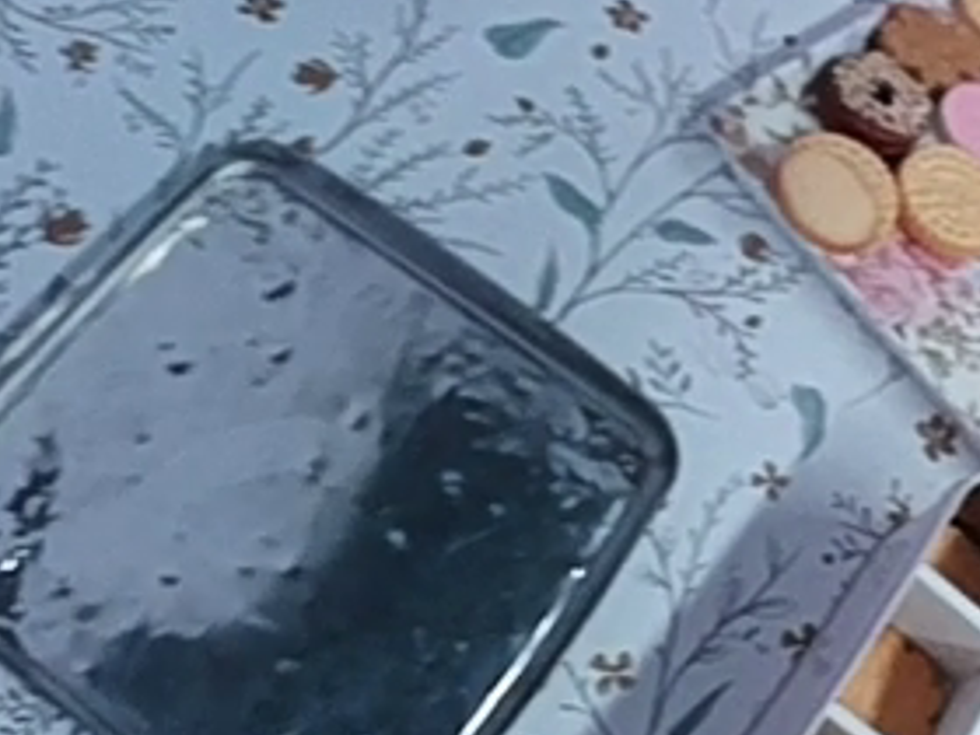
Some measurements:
### Which half of the photo should I crop off to keep the cookie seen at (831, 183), left or right?
left

### Would the cookie have to move leftward in the picture to reach its centre?
yes

